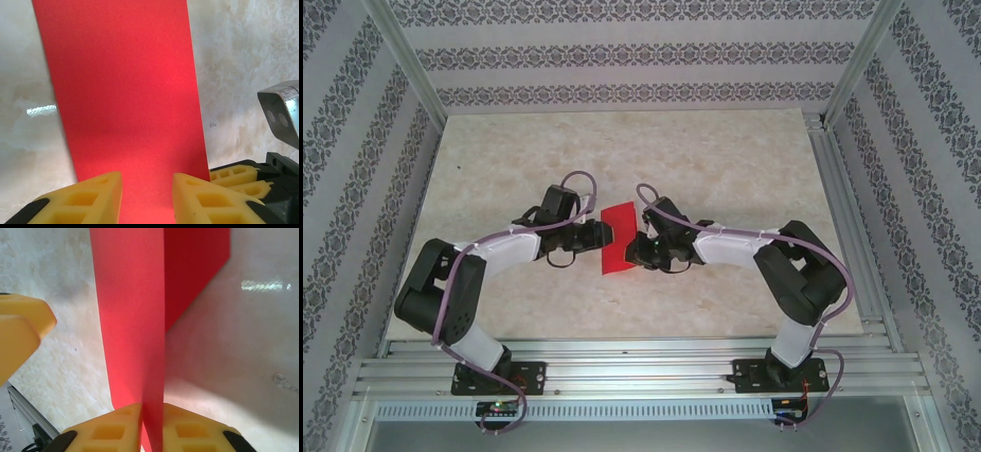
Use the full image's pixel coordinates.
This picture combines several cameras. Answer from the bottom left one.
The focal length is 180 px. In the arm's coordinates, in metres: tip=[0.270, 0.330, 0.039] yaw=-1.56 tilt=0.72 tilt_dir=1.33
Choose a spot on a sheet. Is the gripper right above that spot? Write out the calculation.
Sheet: pixel (131, 321)
Spot straight below the gripper: (150, 411)
Error right in the picture ≈ -0.016 m
Error up in the picture ≈ 0.044 m
Picture right, in the arm's axes = (cos(yaw), sin(yaw)) = (cos(-1.56), sin(-1.56)) = (0.011, -1.000)
Picture up, in the arm's axes = (-sin(yaw), cos(yaw)) = (1.000, 0.011)
Move = error right * picture right + error up * picture up = -0.016 * (0.011, -1.000) + 0.044 * (1.000, 0.011) = (0.044, 0.016) m
Target = tip + move = (0.270, 0.330) + (0.044, 0.016) = (0.314, 0.346) m
Length of the move = sqrt(0.044^2 + 0.016^2) = 0.047 m
Lined up (within 0.02 m)? 0.047 >= 0.02, so no
